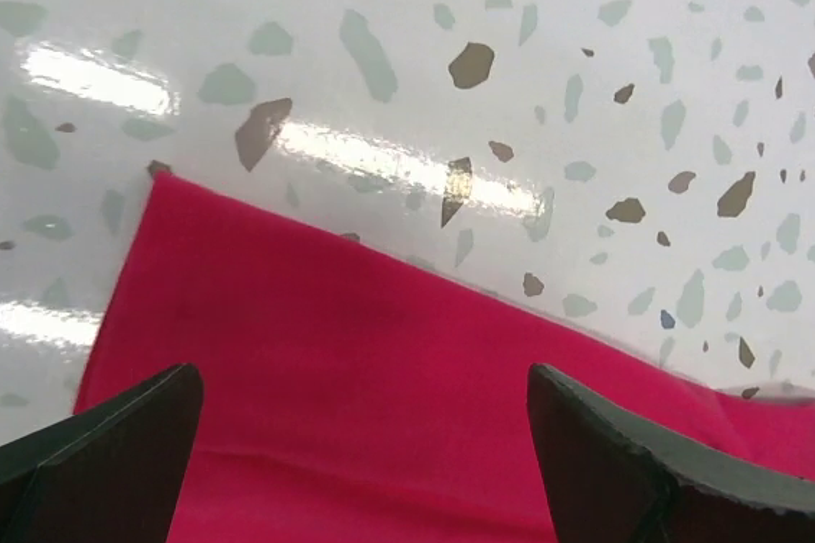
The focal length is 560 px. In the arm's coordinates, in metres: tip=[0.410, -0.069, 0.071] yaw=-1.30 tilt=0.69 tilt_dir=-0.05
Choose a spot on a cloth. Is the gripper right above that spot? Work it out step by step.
Cloth: pixel (362, 484)
Where the gripper would land: (325, 316)
Offset right in the picture ≈ 0.013 m
Offset up in the picture ≈ -0.068 m
Picture right, in the arm's axes = (cos(yaw), sin(yaw)) = (cos(-1.30), sin(-1.30)) = (0.267, -0.964)
Picture up, in the arm's axes = (-sin(yaw), cos(yaw)) = (0.964, 0.267)
Move = offset right × picture right + offset up × picture up = 0.013 × (0.267, -0.964) + (-0.068) × (0.964, 0.267) = (-0.062, -0.031) m
Goal = tip + move = (0.410, -0.069) + (-0.062, -0.031) = (0.348, -0.100) m
Distance to move = √((-0.062)² + (-0.031)²) = 0.069 m
Lined up (within 0.02 m)? 0.069 ≥ 0.02, so no
